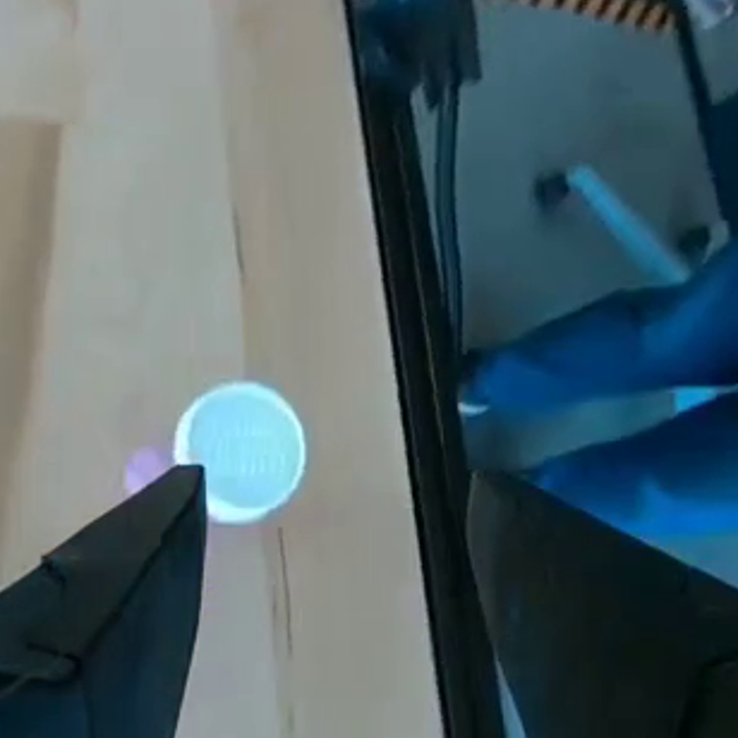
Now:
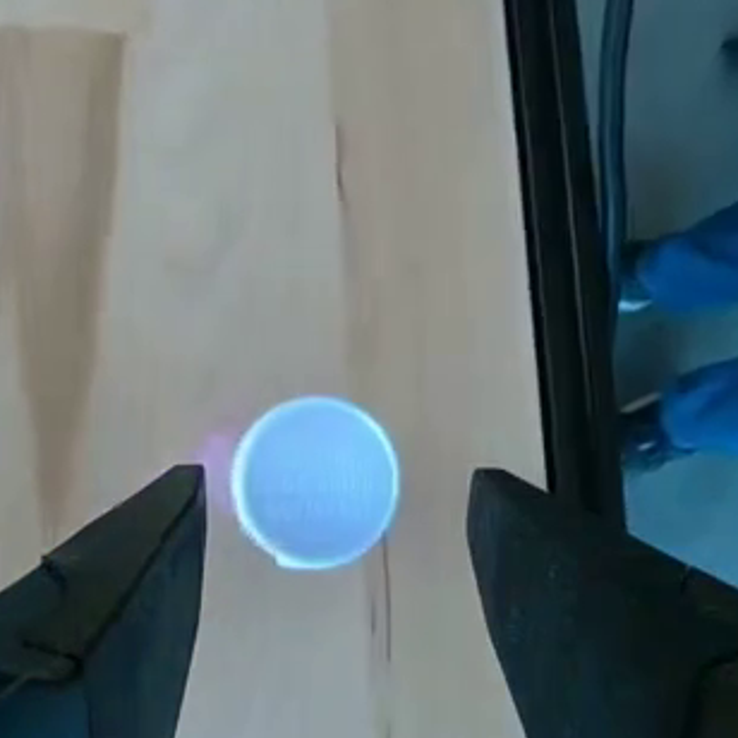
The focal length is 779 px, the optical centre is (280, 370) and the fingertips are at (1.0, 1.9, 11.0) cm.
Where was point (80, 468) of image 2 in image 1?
[20, 484]
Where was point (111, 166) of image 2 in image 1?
[49, 229]
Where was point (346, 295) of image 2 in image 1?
[246, 339]
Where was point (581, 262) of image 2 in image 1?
[432, 343]
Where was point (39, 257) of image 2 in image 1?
out of view
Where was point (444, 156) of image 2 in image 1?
[321, 239]
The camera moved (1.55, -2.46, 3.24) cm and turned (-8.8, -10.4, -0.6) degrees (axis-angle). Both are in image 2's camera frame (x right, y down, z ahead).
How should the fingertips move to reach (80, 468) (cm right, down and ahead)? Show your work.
In image 1: (20, 484)
Lens distortion: small
With the camera's turn undone = (20, 484) rotated by (8.8, 10.4, 0.6) degrees = (171, 359)
Disparity in y = 359 - 468 = -109 px
Pixels from centre = 359 - 370 = -11 px
Depth = (focal length * move down - pixels from centre * move ahead) / disparity = (779 * (-2.46) - (-11) * 3.24) / (-109) = (-1916.34 - (-35.64)) / (-109) = -1880.7 / (-109) = 17.3 cm
Right of the camera = (x - centre x) * depth / focal length = (80 - 280) * 17.3 / 779 = -4.4 cm
Down from the camera = (y - centre y) * depth / focal length = (468 - 370) * 17.3 / 779 = 2.2 cm
Offset = (right, down, depth) - fingertips = (-4.4, 2.2, 17.3) - (1.0, 1.9, 11.0) = (-5.4, 0.3, 6.3) cm
Between the fingers? no
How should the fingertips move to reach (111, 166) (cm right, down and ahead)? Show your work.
In image 1: (49, 229)
Lens distortion: small
With the camera's turn undone = (49, 229) rotated by (8.8, 10.4, 0.6) degrees = (193, 107)
Disparity in x = 193 - 111 = 82 px
Pixels from centre = 193 - 280 = -87 px
Depth = (focal length * move right - pixels from centre * move ahead) / disparity = (779 * 1.55 - (-87) * 3.24) / 82 = (1207.45 - (-281.88)) / 82 = 1489.33 / 82 = 18.2 cm
Right of the camera = (x - centre x) * depth / focal length = (111 - 280) * 18.2 / 779 = -3.9 cm
Down from the camera = (y - centre y) * depth / focal length = (166 - 370) * 18.2 / 779 = -4.8 cm
Offset = (right, down, depth) - fingertips = (-3.9, -4.8, 18.2) - (1.0, 1.9, 11.0) = (-4.9, -6.7, 7.2) cm
Between the fingers? no
